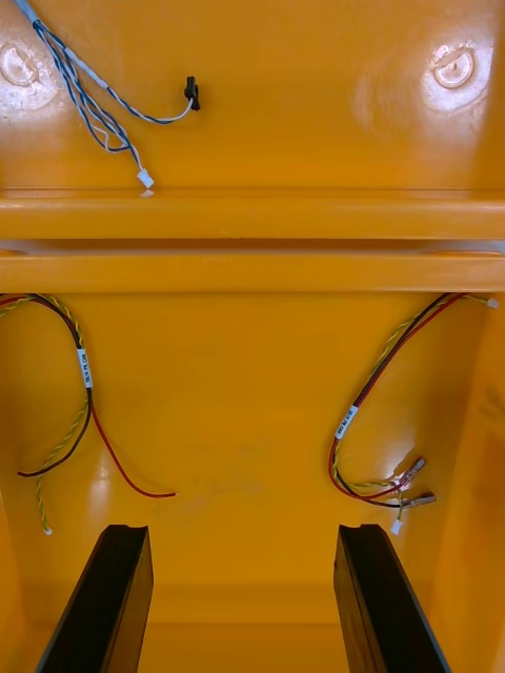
From the viewpoint of this photo, the surface at 415,123 is twenty centimetres away.
The camera sees the surface at 275,67 at a depth of twenty centimetres.
The camera depth at the surface at 20,175 is twenty-one centimetres.
The surface at 178,231 sits sixteen centimetres from the camera.
The distance between the camera and the surface at 307,222 comes out to sixteen centimetres.
